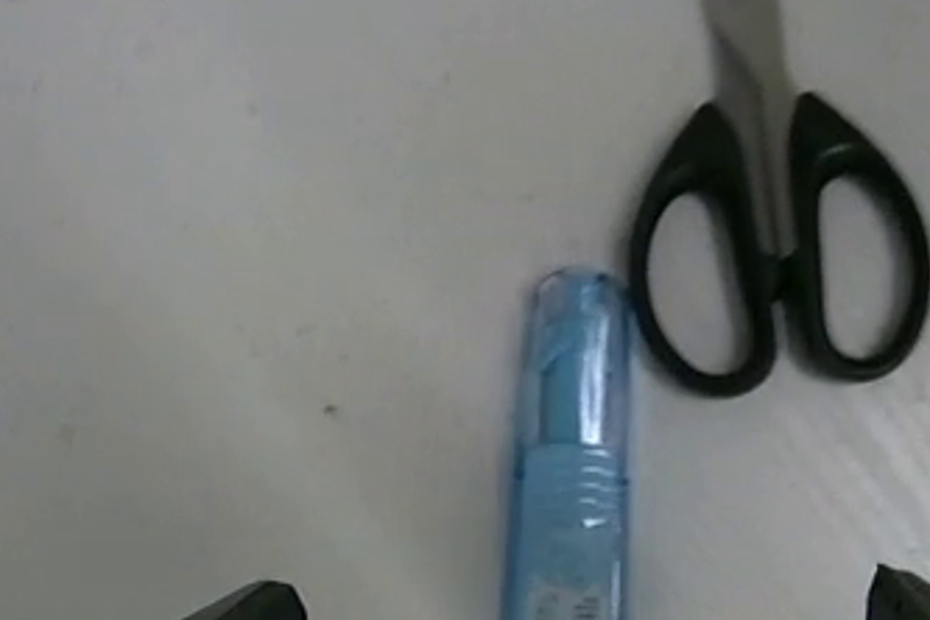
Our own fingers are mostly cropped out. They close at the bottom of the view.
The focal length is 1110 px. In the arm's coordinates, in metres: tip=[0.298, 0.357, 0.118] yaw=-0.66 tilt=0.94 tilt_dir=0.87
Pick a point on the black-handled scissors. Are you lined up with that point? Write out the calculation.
Black-handled scissors: pixel (777, 244)
Spot straight below the gripper: (581, 577)
Error right in the picture ≈ 0.042 m
Error up in the picture ≈ 0.068 m
Picture right, in the arm's axes = (cos(yaw), sin(yaw)) = (cos(-0.66), sin(-0.66)) = (0.790, -0.613)
Picture up, in the arm's axes = (-sin(yaw), cos(yaw)) = (0.613, 0.790)
Move = error right × picture right + error up × picture up = 0.042 × (0.790, -0.613) + 0.068 × (0.613, 0.790) = (0.075, 0.028) m
Target = tip + move = (0.298, 0.357) + (0.075, 0.028) = (0.373, 0.385) m
Length of the move = √(0.075² + 0.028²) = 0.080 m
Lined up (within 0.02 m)? 0.080 ≥ 0.02, so no
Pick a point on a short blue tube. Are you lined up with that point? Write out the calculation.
Short blue tube: pixel (573, 481)
Spot straight below the gripper: (581, 577)
Error right in the picture ≈ -0.001 m
Error up in the picture ≈ 0.019 m
Picture right, in the arm's axes = (cos(yaw), sin(yaw)) = (cos(-0.66), sin(-0.66)) = (0.790, -0.613)
Picture up, in the arm's axes = (-sin(yaw), cos(yaw)) = (0.613, 0.790)
Move = error right × picture right + error up × picture up = -0.001 × (0.790, -0.613) + 0.019 × (0.613, 0.790) = (0.011, 0.016) m
Target = tip + move = (0.298, 0.357) + (0.011, 0.016) = (0.309, 0.373) m
Length of the move = √(0.011² + 0.016²) = 0.019 m
Lined up (within 0.02 m)? 0.019 < 0.02, so yes
